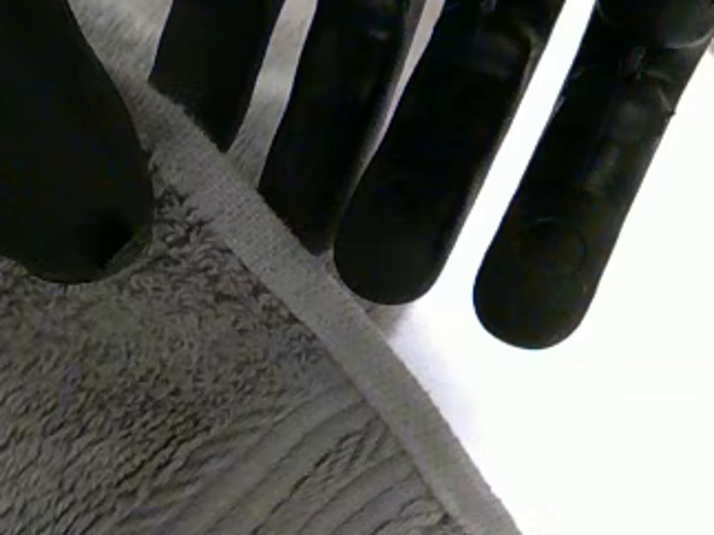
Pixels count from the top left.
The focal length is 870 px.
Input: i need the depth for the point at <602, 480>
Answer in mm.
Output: 226
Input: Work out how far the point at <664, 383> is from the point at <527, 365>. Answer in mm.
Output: 59
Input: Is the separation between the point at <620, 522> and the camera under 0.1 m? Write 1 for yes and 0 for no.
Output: 0
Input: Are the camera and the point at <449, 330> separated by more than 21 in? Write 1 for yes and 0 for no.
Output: 0
